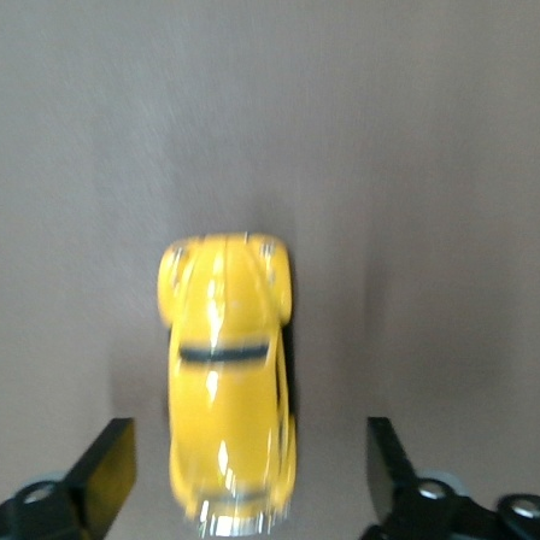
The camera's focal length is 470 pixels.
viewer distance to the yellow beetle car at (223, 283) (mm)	145
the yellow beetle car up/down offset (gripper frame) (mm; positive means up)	55
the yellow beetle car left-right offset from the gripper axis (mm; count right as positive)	-7
